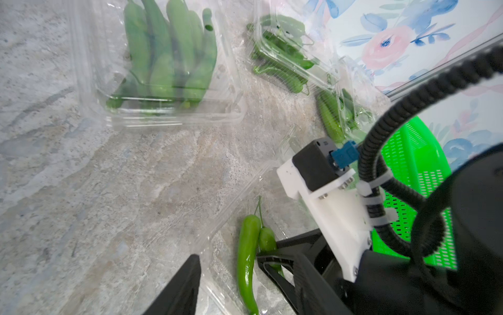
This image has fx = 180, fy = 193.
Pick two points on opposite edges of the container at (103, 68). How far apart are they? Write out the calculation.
Physical span ≈ 19.0 cm
Opposite edges: (74, 64), (234, 57)
Apparent span = √((234 - 74)² + (64 - 57)²) = 160 px
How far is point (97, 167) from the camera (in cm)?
15.5
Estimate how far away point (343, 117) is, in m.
0.324
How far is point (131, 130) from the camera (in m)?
0.176
